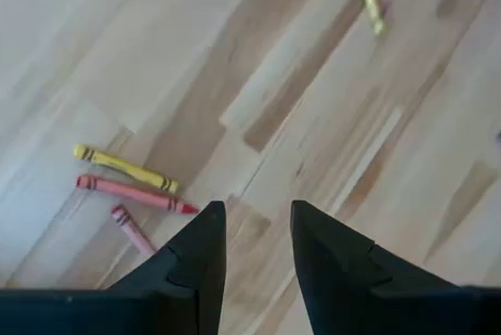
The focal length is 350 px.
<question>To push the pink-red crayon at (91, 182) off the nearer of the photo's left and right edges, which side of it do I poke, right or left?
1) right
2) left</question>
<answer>1</answer>
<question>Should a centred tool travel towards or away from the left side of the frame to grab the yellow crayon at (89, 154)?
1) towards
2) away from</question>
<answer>1</answer>
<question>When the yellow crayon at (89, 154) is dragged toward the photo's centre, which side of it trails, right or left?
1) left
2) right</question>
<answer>1</answer>
